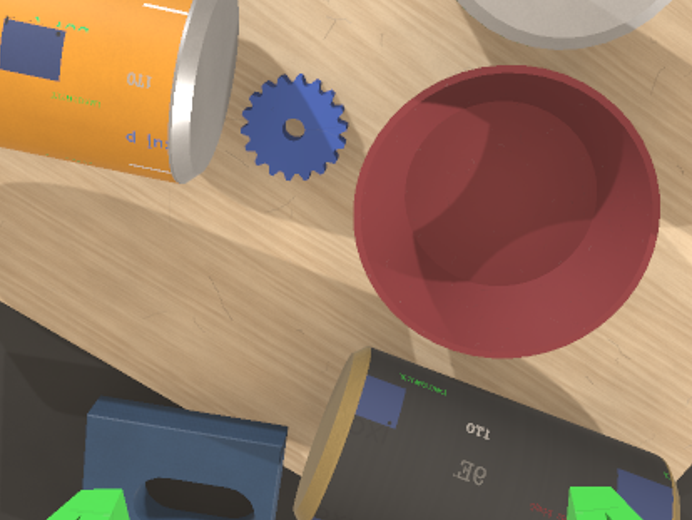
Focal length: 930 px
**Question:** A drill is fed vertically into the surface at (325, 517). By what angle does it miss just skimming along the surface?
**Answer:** approx. 68 deg

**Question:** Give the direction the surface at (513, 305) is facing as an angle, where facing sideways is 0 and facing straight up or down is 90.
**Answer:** approx. 28 deg

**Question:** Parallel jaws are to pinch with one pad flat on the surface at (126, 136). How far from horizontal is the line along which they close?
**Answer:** approx. 64 deg

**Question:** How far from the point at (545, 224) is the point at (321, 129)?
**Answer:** approx. 8 cm

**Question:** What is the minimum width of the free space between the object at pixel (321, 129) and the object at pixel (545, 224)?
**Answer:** approx. 2 cm

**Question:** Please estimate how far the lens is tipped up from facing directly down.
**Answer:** approx. 20 deg

